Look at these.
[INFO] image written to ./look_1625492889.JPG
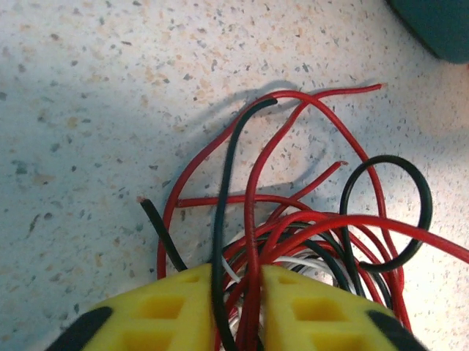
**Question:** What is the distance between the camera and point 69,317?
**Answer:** 9.0 cm

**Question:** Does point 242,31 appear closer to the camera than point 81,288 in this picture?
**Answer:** no

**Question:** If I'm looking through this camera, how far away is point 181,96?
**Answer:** 10.9 cm

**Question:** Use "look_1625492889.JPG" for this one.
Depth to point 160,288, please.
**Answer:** 7.3 cm

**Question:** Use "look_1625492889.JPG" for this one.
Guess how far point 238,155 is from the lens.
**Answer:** 12.4 cm

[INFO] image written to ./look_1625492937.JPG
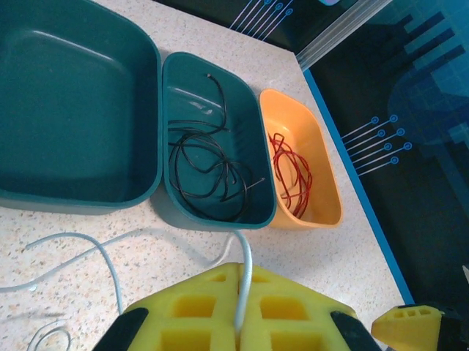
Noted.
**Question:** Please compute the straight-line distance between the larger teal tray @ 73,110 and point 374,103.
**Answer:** 66.2 cm

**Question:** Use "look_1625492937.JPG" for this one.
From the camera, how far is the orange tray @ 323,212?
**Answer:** 50.1 cm

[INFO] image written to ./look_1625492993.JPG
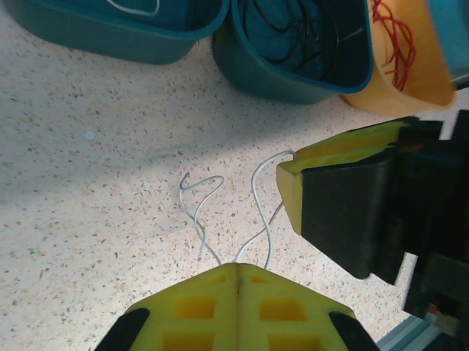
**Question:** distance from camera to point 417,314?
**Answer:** 10.9 cm

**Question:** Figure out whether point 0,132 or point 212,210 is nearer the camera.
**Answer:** point 0,132

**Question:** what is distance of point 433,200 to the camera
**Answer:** 10.2 cm

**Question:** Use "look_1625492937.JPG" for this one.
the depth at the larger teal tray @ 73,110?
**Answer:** 32.3 cm

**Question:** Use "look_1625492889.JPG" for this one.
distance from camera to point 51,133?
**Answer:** 8.6 cm

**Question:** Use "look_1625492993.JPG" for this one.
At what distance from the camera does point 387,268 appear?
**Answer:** 12.3 cm

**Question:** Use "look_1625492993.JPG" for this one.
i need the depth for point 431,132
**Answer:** 13.3 cm

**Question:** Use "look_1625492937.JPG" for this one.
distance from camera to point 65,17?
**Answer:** 32.7 cm

